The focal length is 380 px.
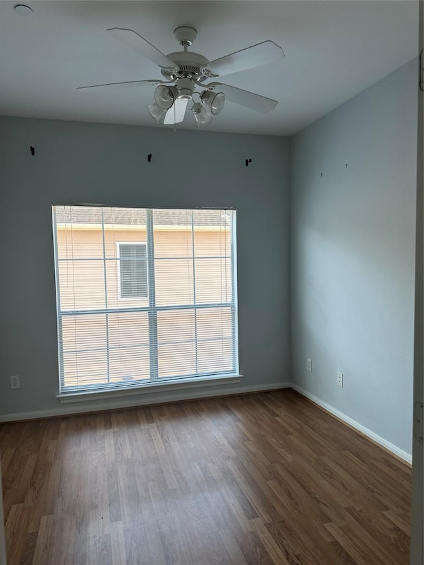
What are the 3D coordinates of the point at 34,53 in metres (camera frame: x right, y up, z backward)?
(-1.08, 1.39, -2.30)

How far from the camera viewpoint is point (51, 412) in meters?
3.53

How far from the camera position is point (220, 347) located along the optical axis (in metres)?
4.05

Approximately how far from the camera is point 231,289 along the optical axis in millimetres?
4078

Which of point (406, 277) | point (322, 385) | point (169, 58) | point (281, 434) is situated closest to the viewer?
point (169, 58)

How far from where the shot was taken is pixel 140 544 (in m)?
1.92

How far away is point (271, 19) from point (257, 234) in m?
2.24

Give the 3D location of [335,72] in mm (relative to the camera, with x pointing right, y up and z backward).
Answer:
(859, 1459, -2633)

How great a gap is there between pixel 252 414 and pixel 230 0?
3106 millimetres

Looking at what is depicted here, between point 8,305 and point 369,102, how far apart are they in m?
3.46

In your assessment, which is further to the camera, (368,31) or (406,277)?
(406,277)

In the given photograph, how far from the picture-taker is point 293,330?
417 centimetres

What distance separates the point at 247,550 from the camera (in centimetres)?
186

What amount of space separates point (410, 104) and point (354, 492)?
2512mm

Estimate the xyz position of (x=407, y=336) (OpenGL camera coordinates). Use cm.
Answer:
(135, -37, -261)

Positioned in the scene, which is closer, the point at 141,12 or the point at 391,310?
the point at 141,12

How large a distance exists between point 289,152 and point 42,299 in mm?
2949

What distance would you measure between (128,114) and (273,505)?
125 inches

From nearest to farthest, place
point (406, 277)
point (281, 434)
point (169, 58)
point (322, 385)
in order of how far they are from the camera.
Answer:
1. point (169, 58)
2. point (406, 277)
3. point (281, 434)
4. point (322, 385)

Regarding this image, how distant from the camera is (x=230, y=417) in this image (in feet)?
11.3

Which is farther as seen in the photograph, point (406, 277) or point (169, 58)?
point (406, 277)

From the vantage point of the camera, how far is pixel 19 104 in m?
3.08

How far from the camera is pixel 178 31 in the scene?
2.08 metres
